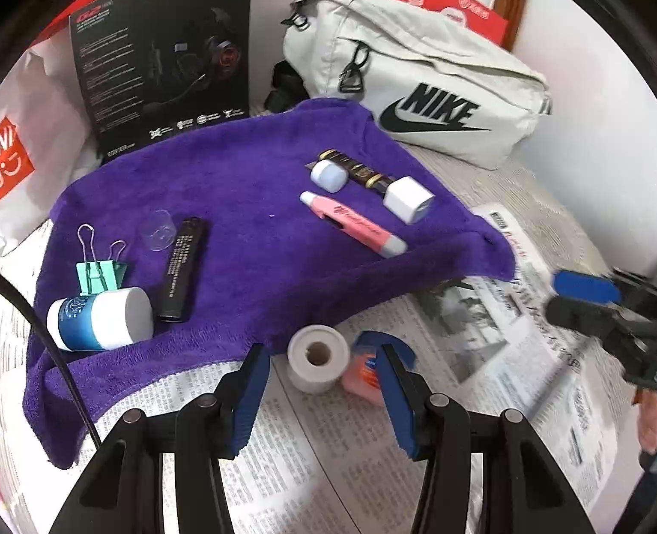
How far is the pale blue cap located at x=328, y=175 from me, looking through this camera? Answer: Estimated at 8.1 inches.
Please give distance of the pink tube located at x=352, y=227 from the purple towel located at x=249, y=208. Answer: roughly 3.3 inches
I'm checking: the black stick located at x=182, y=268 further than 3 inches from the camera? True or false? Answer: true
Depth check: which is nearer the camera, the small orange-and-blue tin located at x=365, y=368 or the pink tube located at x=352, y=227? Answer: The small orange-and-blue tin, it seems.
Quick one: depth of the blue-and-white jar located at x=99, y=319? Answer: 3.9 inches from the camera.
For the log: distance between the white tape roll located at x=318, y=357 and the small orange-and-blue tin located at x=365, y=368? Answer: About 1.0 inches, straight-line.
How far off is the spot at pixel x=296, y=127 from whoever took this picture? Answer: Roughly 9.8 inches.
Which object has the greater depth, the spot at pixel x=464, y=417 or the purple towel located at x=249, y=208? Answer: The purple towel located at x=249, y=208, I'd say.
